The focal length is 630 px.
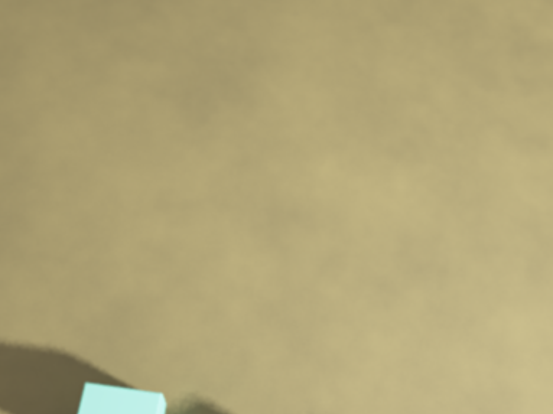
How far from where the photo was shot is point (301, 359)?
0.319 m

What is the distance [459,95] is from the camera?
0.404 meters

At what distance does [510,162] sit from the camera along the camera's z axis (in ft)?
1.267

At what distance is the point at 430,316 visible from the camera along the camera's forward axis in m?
0.337

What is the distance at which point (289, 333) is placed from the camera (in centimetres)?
32.4

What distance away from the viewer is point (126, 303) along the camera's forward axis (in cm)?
32.1

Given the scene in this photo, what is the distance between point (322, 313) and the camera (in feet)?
1.085

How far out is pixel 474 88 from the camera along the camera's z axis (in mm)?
408

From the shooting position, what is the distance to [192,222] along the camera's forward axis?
0.345m
